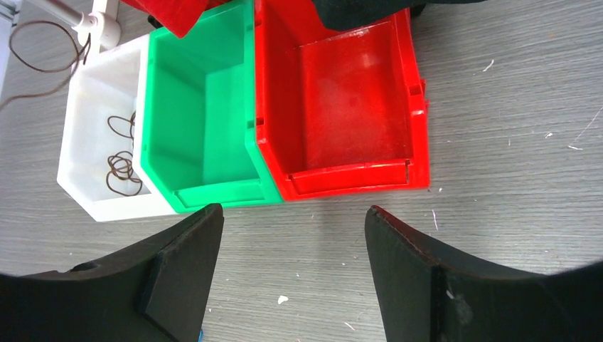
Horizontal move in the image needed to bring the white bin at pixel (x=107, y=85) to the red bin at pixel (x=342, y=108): right.
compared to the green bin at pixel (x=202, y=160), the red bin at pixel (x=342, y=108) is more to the right in this shot.
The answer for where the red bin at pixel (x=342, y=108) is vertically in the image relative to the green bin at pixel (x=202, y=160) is up.
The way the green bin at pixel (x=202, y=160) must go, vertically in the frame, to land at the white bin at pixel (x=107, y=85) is up.
